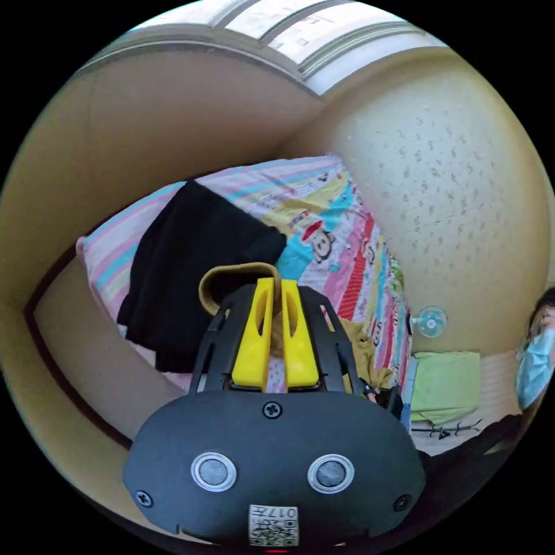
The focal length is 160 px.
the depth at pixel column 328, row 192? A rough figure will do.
It's 77 centimeters away.

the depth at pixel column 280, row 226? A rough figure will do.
It's 48 centimeters away.

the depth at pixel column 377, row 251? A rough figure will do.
It's 110 centimeters away.

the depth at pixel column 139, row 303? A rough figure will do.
It's 20 centimeters away.

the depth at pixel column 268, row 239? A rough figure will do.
It's 37 centimeters away.

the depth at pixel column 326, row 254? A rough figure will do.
It's 62 centimeters away.

